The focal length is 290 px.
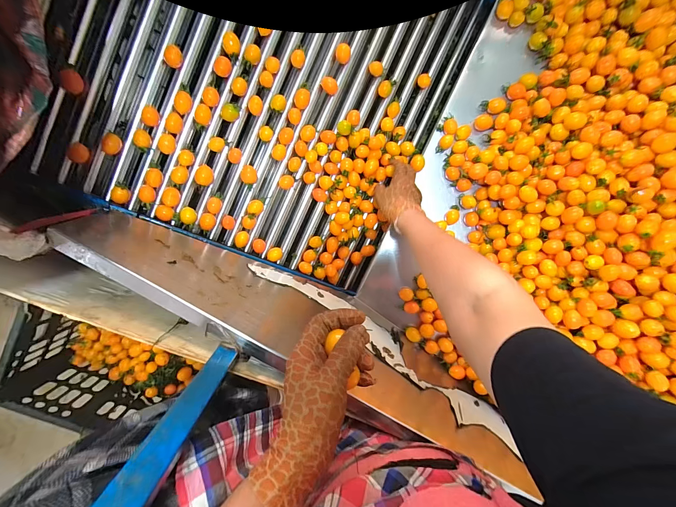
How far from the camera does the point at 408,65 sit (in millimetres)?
545

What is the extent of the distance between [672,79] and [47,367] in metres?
1.305

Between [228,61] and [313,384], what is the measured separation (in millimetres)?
478

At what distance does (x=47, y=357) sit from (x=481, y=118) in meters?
1.062

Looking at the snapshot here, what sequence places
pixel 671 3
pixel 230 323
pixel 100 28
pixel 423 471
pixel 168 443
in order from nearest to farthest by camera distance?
pixel 168 443 → pixel 423 471 → pixel 230 323 → pixel 100 28 → pixel 671 3

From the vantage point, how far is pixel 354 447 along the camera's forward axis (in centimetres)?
36.5

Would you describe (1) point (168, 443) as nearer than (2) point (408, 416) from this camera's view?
Yes

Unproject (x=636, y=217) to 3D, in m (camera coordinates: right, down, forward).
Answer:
(0.441, -0.053, 0.429)

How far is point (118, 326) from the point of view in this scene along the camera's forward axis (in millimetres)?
362

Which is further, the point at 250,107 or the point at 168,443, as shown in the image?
the point at 250,107

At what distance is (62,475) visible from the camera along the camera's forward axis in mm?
212

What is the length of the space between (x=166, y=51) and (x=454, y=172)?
0.491m

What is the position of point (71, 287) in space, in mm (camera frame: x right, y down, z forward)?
(-370, 47, 404)

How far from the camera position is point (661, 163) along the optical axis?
0.436 meters

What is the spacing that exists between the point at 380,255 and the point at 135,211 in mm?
424

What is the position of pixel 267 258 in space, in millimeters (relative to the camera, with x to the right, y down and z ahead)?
(-131, 9, 541)

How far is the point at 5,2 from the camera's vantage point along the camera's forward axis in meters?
0.236

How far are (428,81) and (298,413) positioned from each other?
0.596m

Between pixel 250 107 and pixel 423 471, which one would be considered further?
pixel 250 107

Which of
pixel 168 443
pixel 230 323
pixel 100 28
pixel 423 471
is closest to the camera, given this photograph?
pixel 168 443

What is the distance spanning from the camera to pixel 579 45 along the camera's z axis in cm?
47.5

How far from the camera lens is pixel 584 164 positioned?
46.1cm

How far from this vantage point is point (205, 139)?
46.8 centimetres
